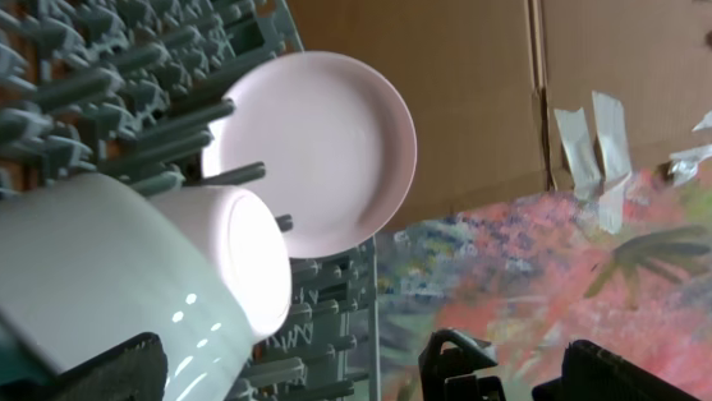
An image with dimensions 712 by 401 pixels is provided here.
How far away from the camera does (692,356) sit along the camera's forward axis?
3.589ft

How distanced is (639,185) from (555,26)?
0.393 meters

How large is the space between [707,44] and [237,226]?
830 millimetres

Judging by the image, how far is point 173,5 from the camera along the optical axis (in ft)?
1.240

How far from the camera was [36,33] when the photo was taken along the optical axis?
0.237 meters

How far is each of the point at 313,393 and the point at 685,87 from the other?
797 millimetres

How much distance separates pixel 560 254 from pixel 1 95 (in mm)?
975

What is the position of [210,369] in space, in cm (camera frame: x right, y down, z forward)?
(-5.4, 6.3, 15.3)

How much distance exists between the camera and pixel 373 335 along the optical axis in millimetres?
488

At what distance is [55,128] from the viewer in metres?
0.234

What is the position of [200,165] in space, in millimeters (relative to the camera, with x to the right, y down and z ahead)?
(-120, -27, 323)

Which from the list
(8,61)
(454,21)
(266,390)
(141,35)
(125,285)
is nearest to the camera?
(125,285)

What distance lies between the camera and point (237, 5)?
0.474 meters

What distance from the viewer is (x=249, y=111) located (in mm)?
326

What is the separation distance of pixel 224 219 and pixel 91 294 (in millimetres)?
120

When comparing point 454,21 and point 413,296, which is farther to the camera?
point 413,296

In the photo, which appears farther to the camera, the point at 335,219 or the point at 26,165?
the point at 335,219

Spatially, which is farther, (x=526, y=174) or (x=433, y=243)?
(x=433, y=243)

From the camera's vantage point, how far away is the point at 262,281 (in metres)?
0.269

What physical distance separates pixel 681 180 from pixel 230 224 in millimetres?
933

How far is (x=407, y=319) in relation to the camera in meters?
1.037

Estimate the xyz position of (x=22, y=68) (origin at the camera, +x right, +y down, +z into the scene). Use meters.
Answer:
(-0.183, -0.073, 0.232)

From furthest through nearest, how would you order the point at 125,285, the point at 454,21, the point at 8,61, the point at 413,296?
the point at 413,296 → the point at 454,21 → the point at 8,61 → the point at 125,285
